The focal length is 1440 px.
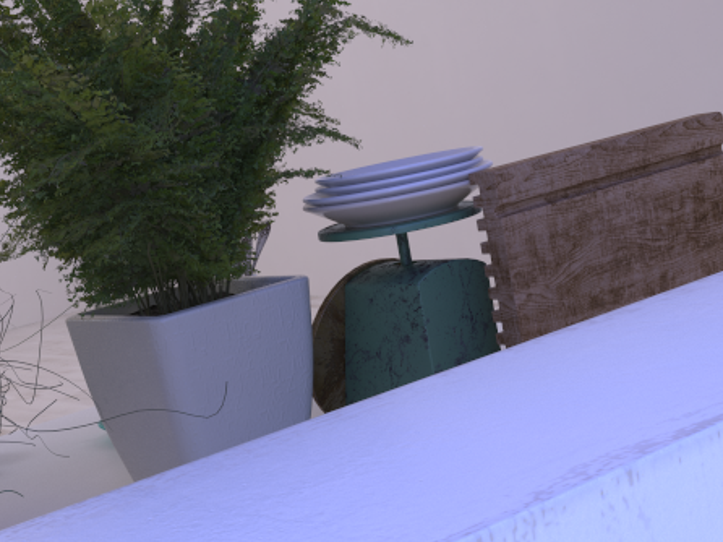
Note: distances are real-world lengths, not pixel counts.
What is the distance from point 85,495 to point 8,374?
4.99 meters

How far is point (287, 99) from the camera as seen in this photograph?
1187 mm

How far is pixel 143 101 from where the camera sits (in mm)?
1120

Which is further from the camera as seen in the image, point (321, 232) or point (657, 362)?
point (321, 232)

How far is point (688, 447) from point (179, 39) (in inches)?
29.6

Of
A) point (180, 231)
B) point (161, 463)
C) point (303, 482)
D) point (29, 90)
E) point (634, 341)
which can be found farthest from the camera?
point (161, 463)

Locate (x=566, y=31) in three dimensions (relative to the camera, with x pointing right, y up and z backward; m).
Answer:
(0.73, 0.86, -5.34)

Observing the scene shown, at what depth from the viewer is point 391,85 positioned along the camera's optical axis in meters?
6.09

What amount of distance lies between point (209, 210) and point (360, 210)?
0.41 ft

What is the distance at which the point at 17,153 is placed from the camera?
1188mm

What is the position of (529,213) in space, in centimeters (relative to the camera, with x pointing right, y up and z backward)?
(13, 5, -118)

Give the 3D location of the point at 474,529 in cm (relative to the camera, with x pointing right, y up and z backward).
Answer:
(3, -8, -44)

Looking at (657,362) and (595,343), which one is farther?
(595,343)

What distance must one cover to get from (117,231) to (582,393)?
610mm

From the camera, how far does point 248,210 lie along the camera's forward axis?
46.4 inches

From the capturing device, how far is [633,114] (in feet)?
17.1

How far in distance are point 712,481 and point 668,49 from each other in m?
4.69

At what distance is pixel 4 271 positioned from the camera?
25.0ft

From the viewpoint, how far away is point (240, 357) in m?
1.17

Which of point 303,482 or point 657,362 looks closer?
point 303,482

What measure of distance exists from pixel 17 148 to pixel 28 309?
6802 millimetres

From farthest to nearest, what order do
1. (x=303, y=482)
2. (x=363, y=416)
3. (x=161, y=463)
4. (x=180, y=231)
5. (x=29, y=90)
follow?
(x=161, y=463) > (x=180, y=231) > (x=29, y=90) > (x=363, y=416) > (x=303, y=482)

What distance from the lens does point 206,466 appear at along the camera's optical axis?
0.57 meters
